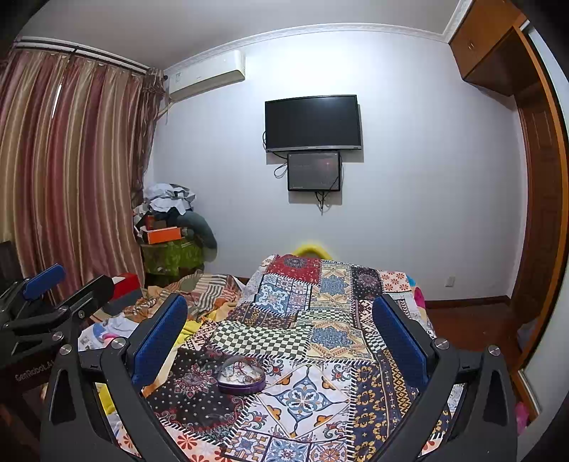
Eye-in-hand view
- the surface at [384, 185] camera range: 146.9 cm
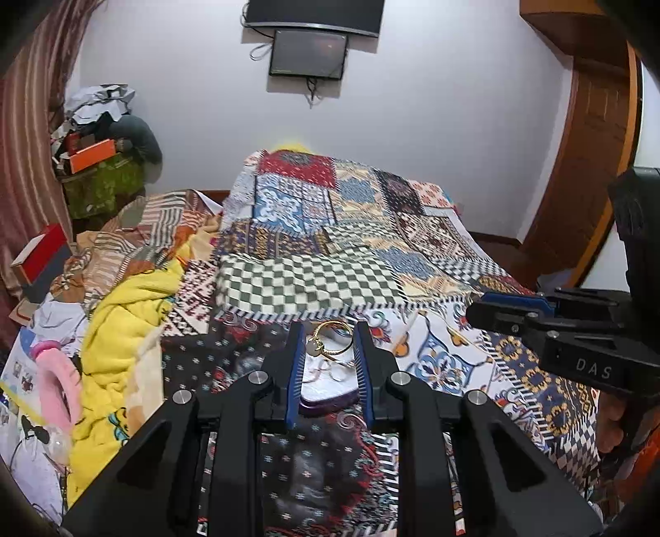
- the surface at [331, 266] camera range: 37.8 cm
